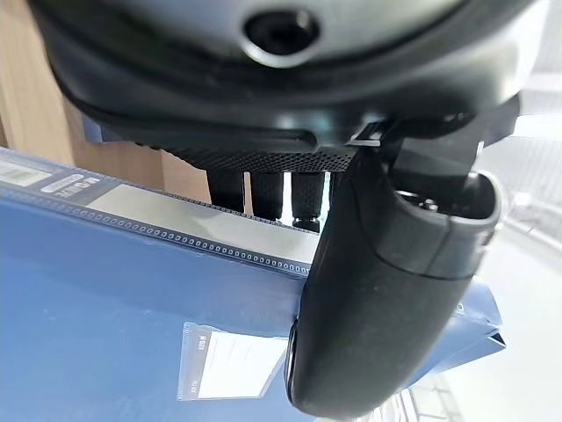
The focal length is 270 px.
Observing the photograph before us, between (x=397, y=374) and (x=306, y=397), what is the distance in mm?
31

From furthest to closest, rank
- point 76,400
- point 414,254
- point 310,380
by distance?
1. point 76,400
2. point 310,380
3. point 414,254

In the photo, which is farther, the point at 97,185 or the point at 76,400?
the point at 76,400

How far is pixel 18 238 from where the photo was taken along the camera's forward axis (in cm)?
9.2

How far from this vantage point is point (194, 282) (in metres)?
0.108

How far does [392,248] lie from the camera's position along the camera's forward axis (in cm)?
6.0

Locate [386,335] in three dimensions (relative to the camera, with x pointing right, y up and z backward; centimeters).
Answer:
(2.5, -3.0, -7.1)

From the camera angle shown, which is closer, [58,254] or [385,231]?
[385,231]

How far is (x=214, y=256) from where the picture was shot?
0.329ft

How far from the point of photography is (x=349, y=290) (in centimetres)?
7.2

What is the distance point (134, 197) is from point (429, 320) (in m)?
0.112

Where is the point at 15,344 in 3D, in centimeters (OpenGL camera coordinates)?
(-12.6, -5.6, -11.9)

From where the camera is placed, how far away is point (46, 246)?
0.313 ft

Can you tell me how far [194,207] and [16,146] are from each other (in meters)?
0.487

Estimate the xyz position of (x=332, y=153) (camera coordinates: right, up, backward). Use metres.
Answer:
(0.014, 0.024, -0.094)

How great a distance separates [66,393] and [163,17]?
0.197 meters

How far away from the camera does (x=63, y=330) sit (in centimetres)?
12.1

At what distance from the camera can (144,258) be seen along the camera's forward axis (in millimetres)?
101

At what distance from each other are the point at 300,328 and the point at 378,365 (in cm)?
2.9

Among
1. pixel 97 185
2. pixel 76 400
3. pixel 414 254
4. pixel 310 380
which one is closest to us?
pixel 414 254

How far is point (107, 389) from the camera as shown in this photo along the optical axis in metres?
0.153

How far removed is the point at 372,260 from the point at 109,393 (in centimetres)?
18.0

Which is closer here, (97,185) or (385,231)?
(385,231)
